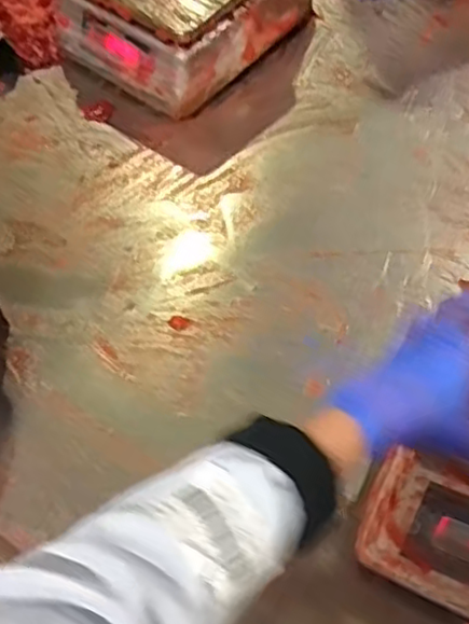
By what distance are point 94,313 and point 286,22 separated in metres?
0.485

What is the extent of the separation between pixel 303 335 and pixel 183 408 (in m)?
0.150

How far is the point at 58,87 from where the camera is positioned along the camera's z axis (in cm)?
98.1

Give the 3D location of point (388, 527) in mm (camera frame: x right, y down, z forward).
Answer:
(122, 171, 537)

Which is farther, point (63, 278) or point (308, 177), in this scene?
point (308, 177)

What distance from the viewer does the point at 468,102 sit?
915 millimetres

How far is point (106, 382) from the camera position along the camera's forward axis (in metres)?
0.714

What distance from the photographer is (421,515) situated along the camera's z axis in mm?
519

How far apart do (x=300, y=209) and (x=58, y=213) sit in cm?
27.8

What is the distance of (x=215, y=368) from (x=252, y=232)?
7.42 inches

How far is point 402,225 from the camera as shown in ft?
2.684

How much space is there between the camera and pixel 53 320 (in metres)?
0.757

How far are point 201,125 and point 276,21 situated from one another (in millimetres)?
173

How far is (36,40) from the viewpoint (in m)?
1.006

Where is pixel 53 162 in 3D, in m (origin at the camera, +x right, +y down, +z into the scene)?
(-0.214, -0.175, 0.888)

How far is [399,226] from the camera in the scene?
817 mm

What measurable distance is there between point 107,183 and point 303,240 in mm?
243

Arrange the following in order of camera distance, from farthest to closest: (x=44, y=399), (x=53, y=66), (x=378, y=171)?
(x=53, y=66)
(x=378, y=171)
(x=44, y=399)

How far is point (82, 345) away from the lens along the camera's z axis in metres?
0.735

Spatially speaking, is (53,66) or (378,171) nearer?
(378,171)

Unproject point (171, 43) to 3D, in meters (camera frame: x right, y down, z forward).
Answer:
(-0.071, -0.309, 0.877)

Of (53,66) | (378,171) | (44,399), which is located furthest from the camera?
(53,66)
